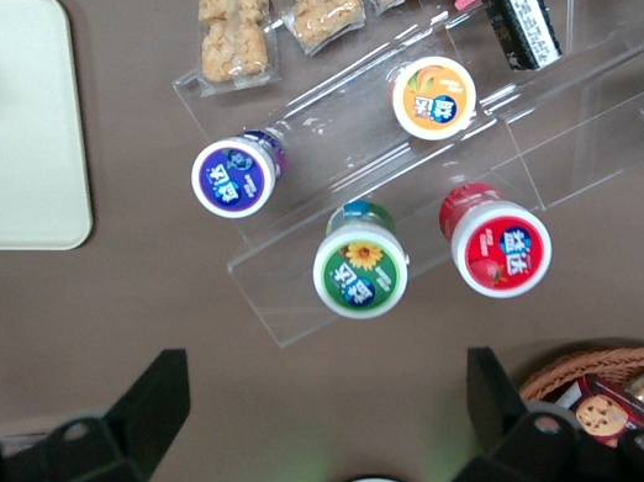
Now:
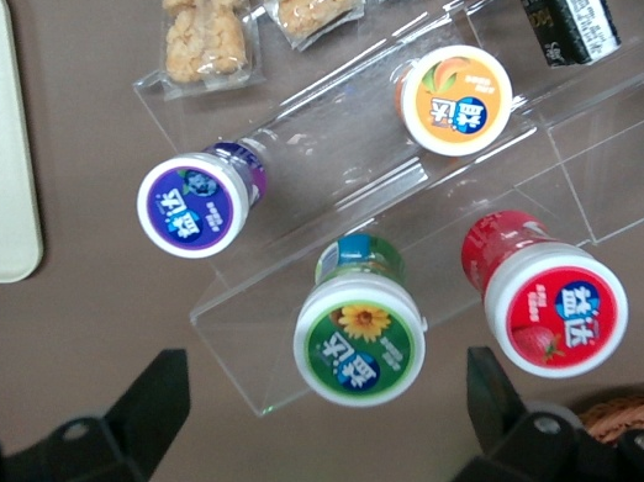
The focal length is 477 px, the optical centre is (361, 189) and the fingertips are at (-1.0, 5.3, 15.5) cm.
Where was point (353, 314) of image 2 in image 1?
[356, 250]
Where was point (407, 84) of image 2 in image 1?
[396, 85]
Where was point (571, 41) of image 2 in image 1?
[524, 52]
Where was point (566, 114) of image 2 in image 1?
[519, 108]
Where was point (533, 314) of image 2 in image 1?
[484, 250]
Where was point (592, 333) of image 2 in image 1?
[526, 264]
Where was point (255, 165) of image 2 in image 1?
[277, 149]
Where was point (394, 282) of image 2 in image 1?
[385, 229]
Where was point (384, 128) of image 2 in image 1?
[380, 120]
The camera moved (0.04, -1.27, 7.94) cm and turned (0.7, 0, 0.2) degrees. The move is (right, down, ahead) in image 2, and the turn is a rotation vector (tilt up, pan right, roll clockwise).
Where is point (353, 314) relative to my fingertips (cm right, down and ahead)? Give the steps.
In image 1: (356, 250)
Lens distortion: small
Without the rotation = (356, 250) rotated by (-0.7, 0, -0.2) degrees = (356, 256)
Shift in y = 256 - 314 = -58 px
Pixels from centre = 256 - 189 = 67 px
Depth = (focal length * move down - pixels from centre * move ahead) / shift = (477 * (-1.27) - 67 * 7.94) / (-58) = (-605.79 - 531.98) / (-58) = -1137.77 / (-58) = 19.6 cm
Right of the camera = (x - centre x) * depth / focal length = (353 - 361) * 19.6 / 477 = -0.3 cm
Down from the camera = (y - centre y) * depth / focal length = (314 - 189) * 19.6 / 477 = 5.1 cm
Offset = (right, down, depth) - fingertips = (-0.3, 5.1, 19.6) - (-1.0, 5.3, 15.5) = (0.7, -0.2, 4.1) cm
Between the fingers? no
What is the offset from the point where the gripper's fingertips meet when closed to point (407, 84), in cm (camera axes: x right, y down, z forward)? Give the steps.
In image 1: (396, 85)
Lens distortion: small, but the point shifts too little to triangulate reliably
Estimated depth: about 23.6 cm
Right of the camera = (x - centre x) * depth / focal length = (407 - 361) * 23.6 / 477 = 2.3 cm
Down from the camera = (y - centre y) * depth / focal length = (84 - 189) * 23.6 / 477 = -5.2 cm
Offset = (right, down, depth) - fingertips = (2.3, -5.2, 23.6) - (-1.0, 5.3, 15.5) = (3.3, -10.5, 8.1) cm
Between the fingers? no
